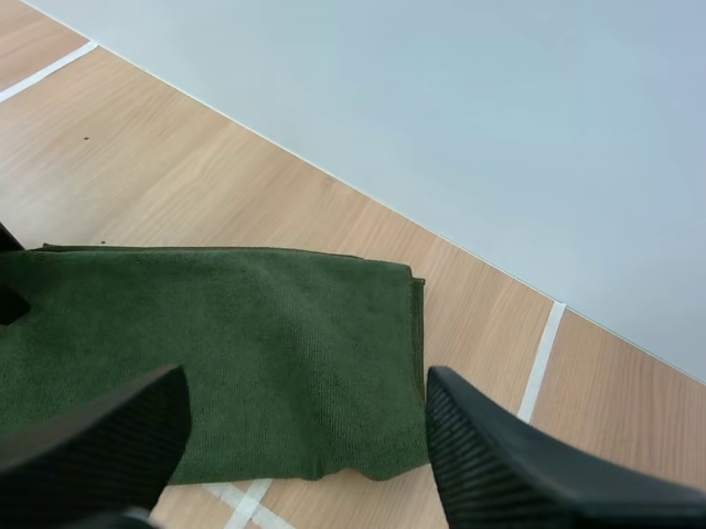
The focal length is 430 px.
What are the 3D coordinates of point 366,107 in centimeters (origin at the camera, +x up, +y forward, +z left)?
(14.3, 38.0, -0.8)

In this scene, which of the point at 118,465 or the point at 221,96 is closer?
the point at 118,465

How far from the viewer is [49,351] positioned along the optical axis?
322 mm

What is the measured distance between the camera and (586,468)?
0.06 meters

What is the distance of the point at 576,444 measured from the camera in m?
0.37

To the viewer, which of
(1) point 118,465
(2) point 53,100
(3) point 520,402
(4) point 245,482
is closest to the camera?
(1) point 118,465

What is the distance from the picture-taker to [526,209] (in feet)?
1.22

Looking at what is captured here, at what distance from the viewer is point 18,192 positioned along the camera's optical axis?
0.39 m

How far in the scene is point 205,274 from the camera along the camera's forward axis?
35.9 centimetres

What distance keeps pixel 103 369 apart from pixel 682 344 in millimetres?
504

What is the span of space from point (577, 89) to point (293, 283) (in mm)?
259

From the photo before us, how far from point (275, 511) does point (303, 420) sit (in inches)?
2.57

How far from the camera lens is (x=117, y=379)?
0.32 metres

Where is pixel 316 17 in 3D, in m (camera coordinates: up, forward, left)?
(0.200, 0.337, 0.033)

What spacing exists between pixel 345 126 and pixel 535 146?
175 millimetres

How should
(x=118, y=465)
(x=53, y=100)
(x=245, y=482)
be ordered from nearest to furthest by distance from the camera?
(x=118, y=465)
(x=245, y=482)
(x=53, y=100)

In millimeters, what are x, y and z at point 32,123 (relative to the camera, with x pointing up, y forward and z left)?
(148, 433, 333)

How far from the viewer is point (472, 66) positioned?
0.30 meters

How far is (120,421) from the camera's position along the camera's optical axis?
84 mm

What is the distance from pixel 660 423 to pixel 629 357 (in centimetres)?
6.3

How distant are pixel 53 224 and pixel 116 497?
0.39m

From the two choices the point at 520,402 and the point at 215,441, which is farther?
the point at 520,402

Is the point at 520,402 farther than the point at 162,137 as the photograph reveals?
No
